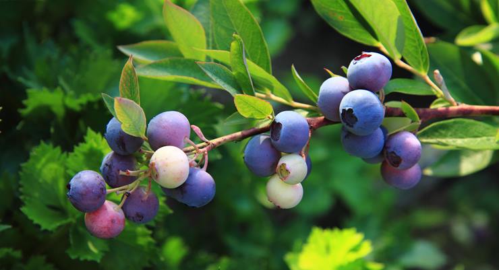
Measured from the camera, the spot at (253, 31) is 28.1 cm away.
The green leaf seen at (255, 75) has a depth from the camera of 27.5 cm.
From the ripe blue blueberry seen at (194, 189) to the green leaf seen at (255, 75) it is 5.4 cm.
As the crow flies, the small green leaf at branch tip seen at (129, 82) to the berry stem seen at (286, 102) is 6.4 cm.
